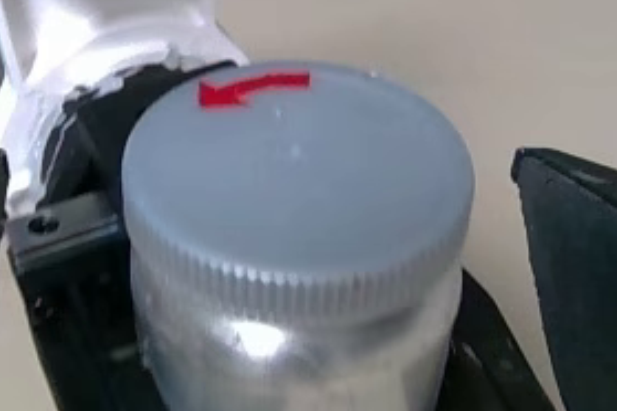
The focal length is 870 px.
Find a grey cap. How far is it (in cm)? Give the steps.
Position in the image: (297, 195)
Endpoints: (124, 193), (472, 193)
Span in pixels = 472 - 124 = 348 px
Real span ≈ 5.0 cm
Distance = focal length × real span / span in pixels = 870 × 5.0 / 348 = 12.5 cm
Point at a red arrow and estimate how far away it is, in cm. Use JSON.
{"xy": [217, 98], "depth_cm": 14.5}
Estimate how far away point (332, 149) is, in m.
0.132
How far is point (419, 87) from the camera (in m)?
0.426
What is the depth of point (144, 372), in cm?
14.8
